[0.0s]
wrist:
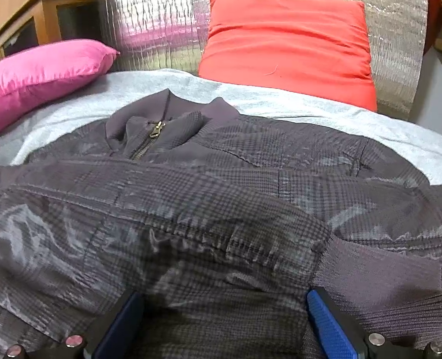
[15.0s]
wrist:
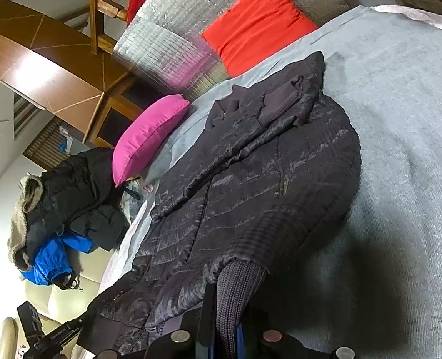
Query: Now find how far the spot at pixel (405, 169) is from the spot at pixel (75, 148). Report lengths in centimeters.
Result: 342.6
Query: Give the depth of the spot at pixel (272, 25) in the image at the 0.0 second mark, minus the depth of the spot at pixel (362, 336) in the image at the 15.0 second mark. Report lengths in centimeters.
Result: 30.9
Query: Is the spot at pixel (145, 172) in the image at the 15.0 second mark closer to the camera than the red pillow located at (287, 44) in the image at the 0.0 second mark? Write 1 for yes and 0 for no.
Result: 0
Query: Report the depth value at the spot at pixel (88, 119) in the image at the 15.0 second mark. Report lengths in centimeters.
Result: 108.7
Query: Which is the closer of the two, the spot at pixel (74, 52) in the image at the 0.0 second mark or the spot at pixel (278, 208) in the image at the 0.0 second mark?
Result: spot at pixel (278, 208) in the image at the 0.0 second mark
